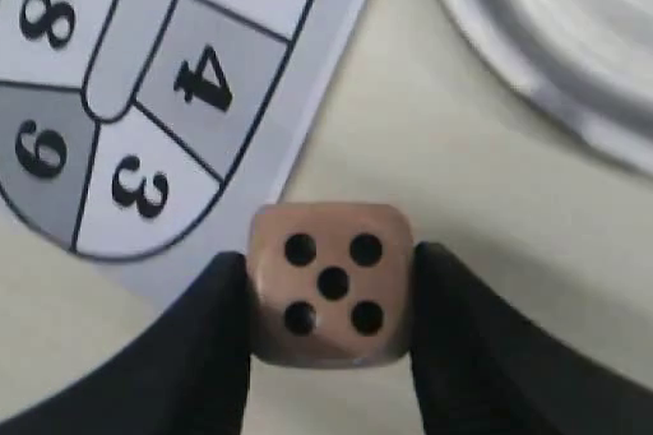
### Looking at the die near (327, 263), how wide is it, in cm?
Approx. 2.8 cm.

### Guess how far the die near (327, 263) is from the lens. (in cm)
Approx. 10.9 cm.

